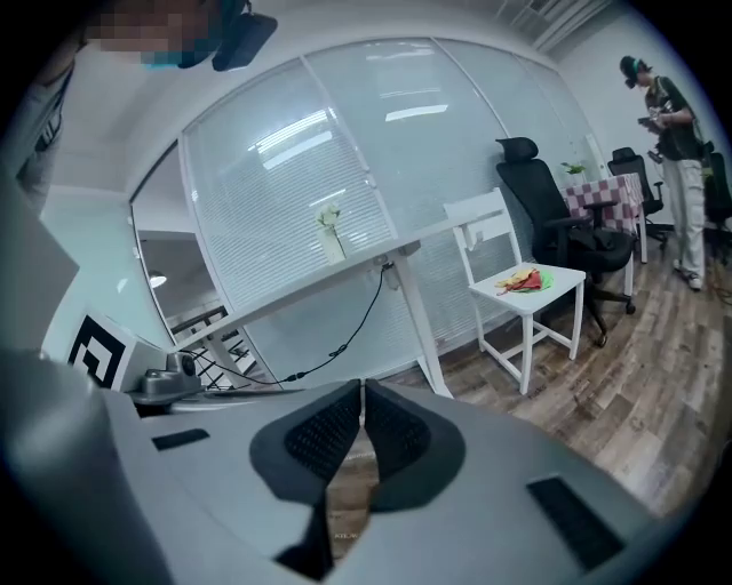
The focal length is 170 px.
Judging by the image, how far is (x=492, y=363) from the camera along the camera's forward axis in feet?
2.53

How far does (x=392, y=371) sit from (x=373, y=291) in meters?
0.53

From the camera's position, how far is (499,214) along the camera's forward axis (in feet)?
2.42

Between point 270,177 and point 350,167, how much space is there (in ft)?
1.52

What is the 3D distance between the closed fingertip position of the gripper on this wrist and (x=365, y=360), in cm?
99.8

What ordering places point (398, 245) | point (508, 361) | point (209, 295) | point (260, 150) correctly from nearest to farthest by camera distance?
point (398, 245), point (508, 361), point (260, 150), point (209, 295)

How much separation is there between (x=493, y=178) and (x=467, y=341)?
3.458ft

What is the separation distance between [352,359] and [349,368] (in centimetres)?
7.3

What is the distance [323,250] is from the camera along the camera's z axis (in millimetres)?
907

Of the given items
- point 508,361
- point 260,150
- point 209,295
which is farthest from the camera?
point 209,295

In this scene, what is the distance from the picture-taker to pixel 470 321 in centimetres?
101.0

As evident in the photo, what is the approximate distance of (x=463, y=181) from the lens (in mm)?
820

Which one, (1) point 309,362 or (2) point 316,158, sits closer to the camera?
(2) point 316,158

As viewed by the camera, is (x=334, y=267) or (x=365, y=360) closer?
(x=334, y=267)

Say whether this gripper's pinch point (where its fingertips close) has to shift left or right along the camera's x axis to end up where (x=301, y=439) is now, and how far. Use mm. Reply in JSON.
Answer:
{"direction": "left", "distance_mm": 18}

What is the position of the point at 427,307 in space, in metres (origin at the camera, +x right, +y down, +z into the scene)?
(0.358, 0.072, 0.984)

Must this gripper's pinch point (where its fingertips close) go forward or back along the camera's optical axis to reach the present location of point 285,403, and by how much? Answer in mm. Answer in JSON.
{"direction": "back", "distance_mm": 37}

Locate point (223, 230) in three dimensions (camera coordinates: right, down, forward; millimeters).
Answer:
(-879, -405, 859)

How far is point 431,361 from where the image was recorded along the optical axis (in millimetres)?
672

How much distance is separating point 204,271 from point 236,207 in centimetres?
302.0

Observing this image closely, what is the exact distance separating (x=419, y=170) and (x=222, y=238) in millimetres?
1225

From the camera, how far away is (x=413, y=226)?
87.2cm

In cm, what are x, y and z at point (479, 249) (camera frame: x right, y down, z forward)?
(68.9, -28.0, 92.7)

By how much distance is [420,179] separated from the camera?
81.9cm

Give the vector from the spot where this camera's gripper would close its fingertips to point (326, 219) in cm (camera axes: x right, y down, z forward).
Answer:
(-16.0, -37.3, 58.3)

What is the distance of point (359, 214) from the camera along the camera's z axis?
0.86 m

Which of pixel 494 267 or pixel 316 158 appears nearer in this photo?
pixel 316 158
